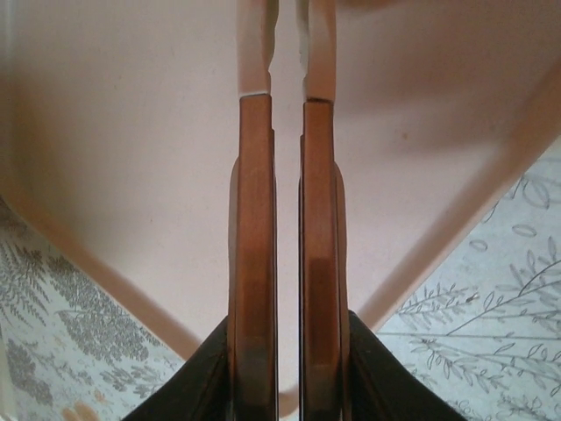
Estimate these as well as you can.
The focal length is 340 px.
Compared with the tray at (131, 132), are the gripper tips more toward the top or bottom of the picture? bottom
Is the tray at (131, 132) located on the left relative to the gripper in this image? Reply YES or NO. YES
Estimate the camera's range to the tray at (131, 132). 186 mm
